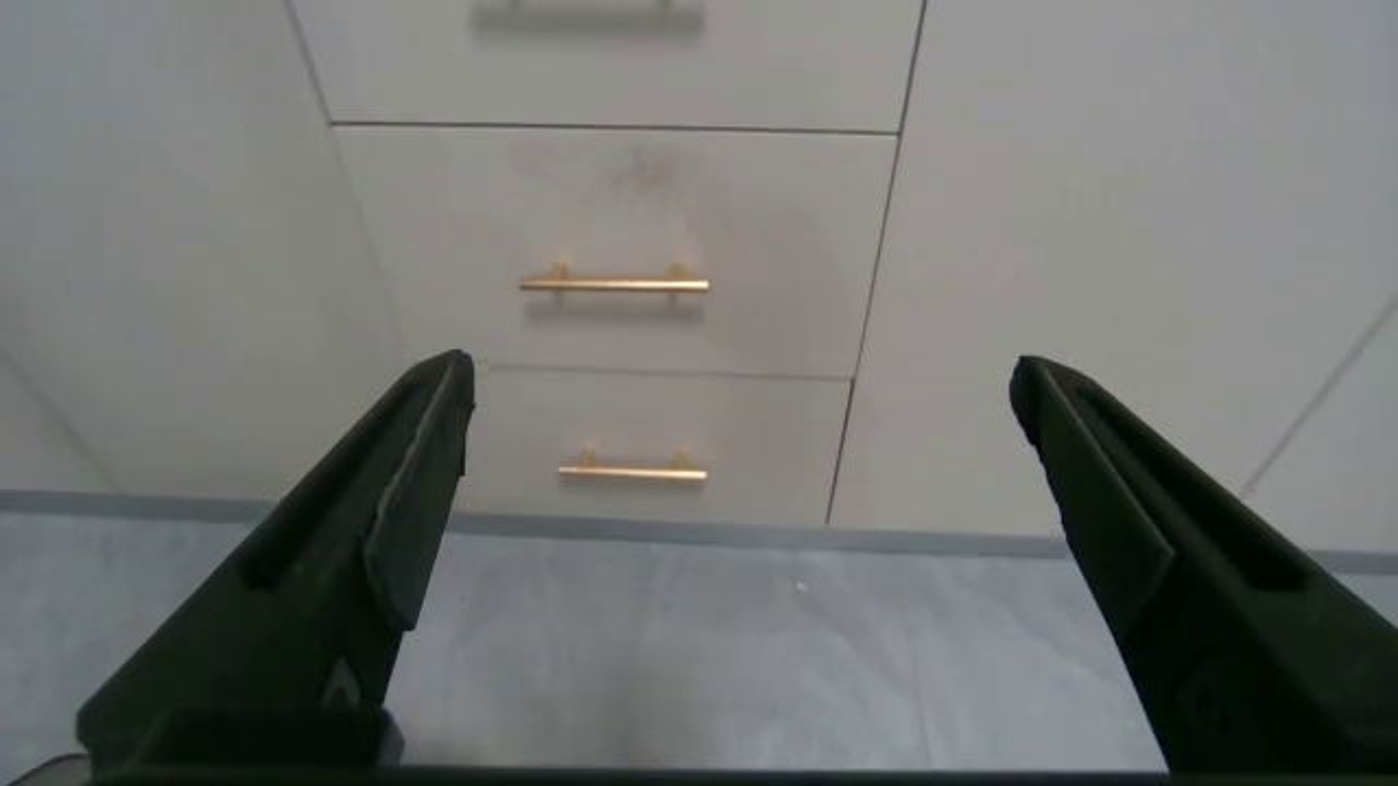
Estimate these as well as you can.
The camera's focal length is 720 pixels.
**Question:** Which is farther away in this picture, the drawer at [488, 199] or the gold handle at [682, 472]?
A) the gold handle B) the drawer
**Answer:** A) the gold handle

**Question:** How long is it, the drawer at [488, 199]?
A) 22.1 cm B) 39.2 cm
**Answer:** B) 39.2 cm

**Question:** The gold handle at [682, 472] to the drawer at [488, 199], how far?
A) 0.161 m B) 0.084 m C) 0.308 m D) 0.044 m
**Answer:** C) 0.308 m

